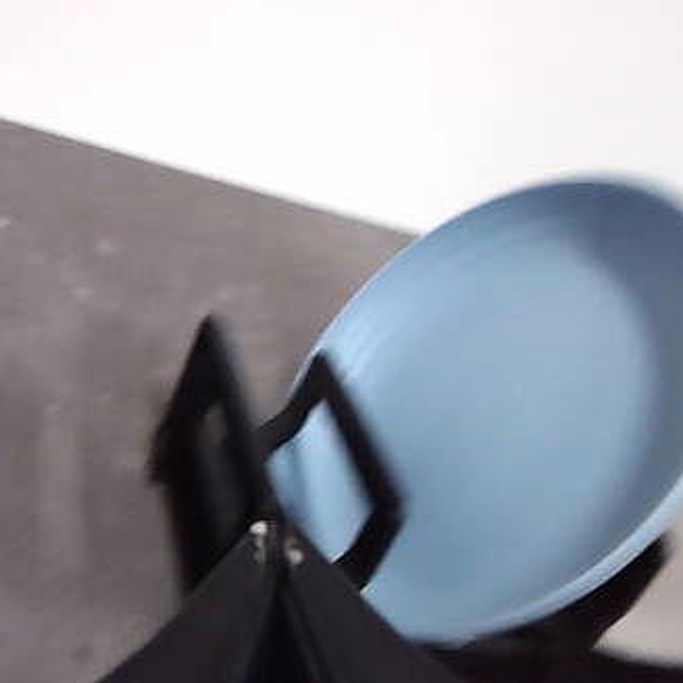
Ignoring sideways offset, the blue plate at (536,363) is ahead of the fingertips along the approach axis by 25.1 centimetres.
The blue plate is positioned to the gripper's right.
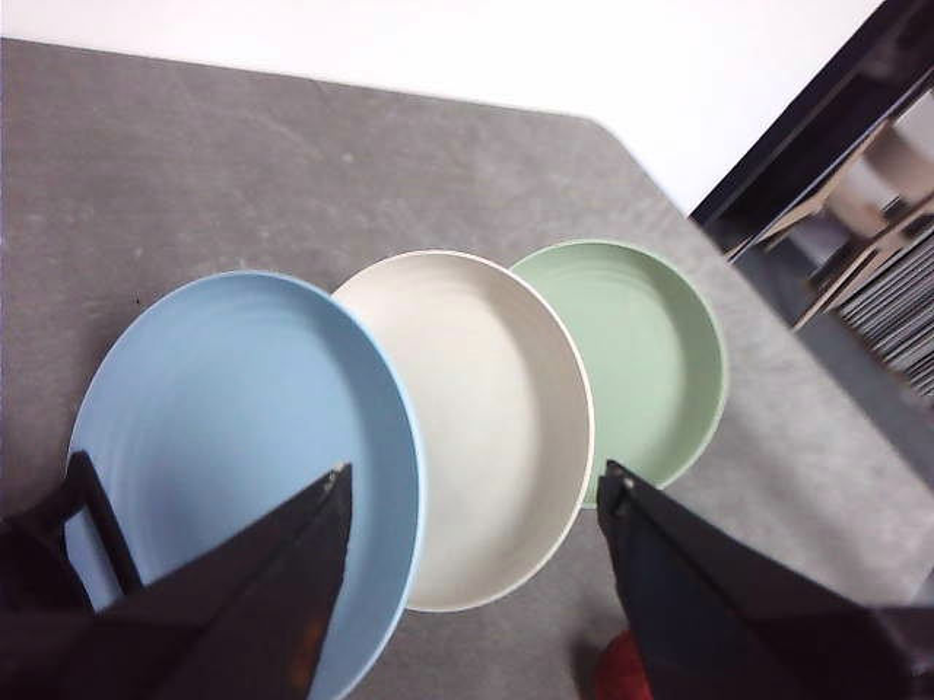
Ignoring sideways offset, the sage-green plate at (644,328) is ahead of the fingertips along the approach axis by 36.6 centimetres.
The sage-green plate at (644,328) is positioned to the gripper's right.
